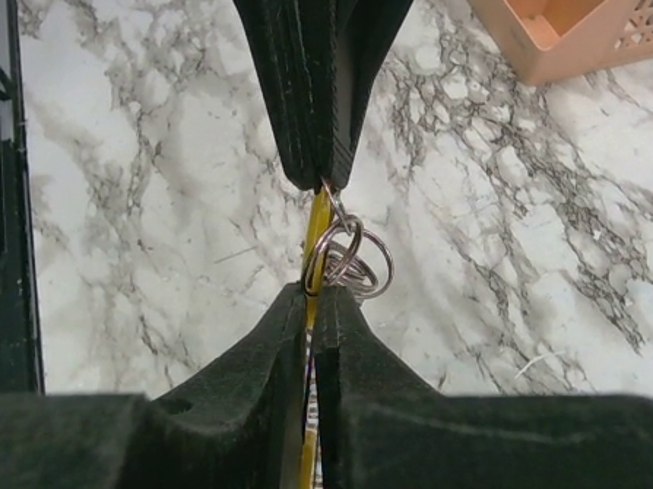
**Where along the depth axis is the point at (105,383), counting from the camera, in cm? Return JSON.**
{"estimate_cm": 37.1}

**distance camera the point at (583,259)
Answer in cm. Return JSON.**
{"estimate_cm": 41.3}

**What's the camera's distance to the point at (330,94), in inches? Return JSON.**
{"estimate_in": 4.9}

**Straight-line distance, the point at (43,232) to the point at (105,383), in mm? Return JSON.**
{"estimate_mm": 130}

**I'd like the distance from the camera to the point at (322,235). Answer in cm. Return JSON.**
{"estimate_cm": 14.6}

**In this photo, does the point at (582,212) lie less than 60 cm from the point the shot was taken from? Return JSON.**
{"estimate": true}

